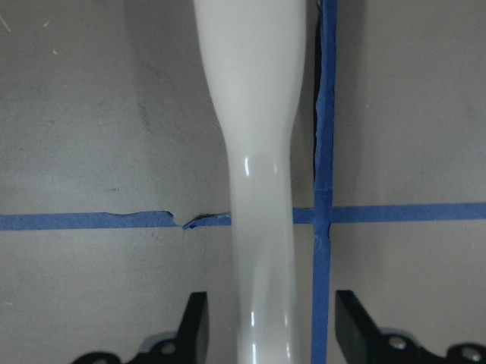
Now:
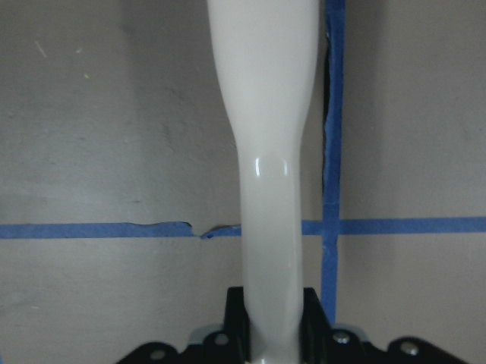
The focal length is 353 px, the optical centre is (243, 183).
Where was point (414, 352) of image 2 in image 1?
on the gripper
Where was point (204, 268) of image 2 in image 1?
[188, 261]
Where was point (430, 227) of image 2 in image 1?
[430, 215]
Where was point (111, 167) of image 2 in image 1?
[84, 152]
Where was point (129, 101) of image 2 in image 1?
[102, 79]
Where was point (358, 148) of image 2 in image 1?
[351, 129]
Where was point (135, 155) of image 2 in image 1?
[110, 139]
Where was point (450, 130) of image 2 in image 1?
[452, 108]
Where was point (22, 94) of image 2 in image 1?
out of view
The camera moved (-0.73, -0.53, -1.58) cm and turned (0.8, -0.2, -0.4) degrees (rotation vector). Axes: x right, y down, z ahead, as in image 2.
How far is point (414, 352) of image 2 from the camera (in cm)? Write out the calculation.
In image 1: it moves with the camera, so can't triangulate
Depth ≈ 10.2 cm
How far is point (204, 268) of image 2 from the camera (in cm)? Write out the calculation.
In image 1: (188, 261)
Lens distortion: small
Without the rotation = (188, 261) rotated by (-0.8, 0.2, 0.4) degrees = (189, 266)
Disparity in x = 189 - 204 = -15 px
Pixels from centre = 189 - 243 = -54 px
Depth = (focal length × move right - pixels from centre × move ahead) / disparity = (353 × (-0.73) - (-54) × (-1.58)) / (-15) = (-257.69 - 85.32) / (-15) = -343.01 / (-15) = 22.9 cm
